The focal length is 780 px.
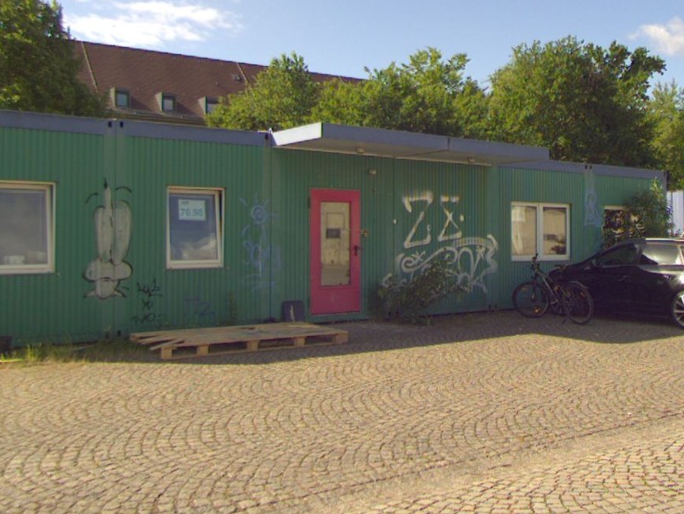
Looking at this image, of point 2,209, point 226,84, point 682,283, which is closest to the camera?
point 682,283

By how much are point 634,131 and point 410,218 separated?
37.7 metres

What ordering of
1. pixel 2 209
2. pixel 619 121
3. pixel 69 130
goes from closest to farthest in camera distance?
1. pixel 69 130
2. pixel 2 209
3. pixel 619 121

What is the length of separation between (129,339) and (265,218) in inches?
121

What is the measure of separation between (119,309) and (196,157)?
2373mm

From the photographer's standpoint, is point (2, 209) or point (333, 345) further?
point (2, 209)

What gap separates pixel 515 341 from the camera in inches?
400

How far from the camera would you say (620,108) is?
4849 cm

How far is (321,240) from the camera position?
14808 mm

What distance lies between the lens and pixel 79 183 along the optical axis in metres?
11.0

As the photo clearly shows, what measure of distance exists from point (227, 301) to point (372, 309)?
8.80 ft

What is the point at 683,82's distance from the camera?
183 ft

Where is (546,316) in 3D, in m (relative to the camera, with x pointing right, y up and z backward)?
(3.35, -0.94, -12.66)

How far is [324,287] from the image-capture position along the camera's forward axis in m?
13.2

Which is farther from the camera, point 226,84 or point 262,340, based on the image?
point 226,84

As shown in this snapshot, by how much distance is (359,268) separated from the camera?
539 inches

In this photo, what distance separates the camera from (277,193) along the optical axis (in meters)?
12.7

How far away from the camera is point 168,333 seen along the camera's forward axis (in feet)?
35.1

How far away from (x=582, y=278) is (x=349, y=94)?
83.3ft

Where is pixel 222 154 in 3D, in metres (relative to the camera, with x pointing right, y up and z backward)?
(-1.82, 1.52, -12.13)

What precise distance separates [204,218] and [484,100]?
111 feet

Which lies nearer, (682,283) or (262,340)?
(262,340)

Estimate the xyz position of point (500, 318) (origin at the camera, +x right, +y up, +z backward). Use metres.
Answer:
(2.56, -0.95, -12.48)
